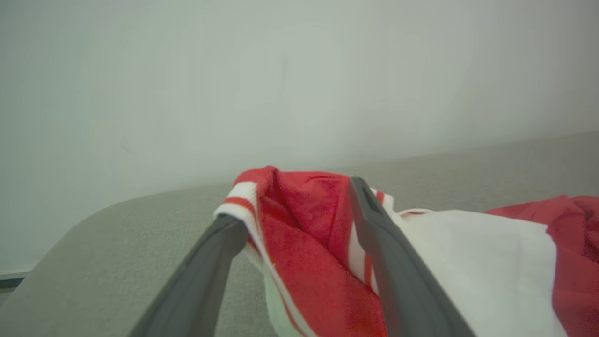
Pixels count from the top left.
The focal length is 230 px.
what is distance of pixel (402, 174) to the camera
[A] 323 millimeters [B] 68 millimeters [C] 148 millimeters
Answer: [A]
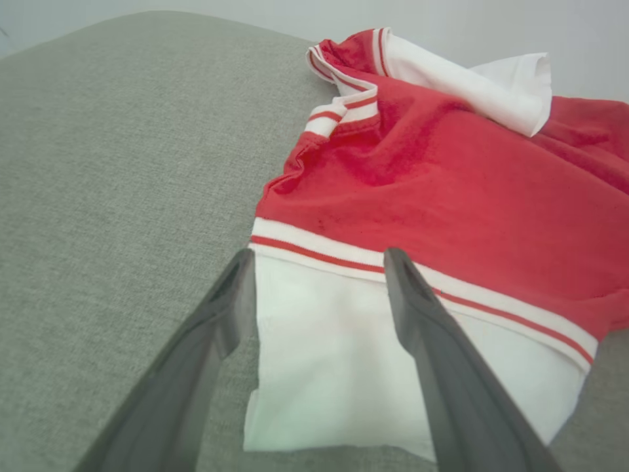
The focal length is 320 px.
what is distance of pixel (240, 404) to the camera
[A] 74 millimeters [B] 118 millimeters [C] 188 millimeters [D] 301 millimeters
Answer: [B]
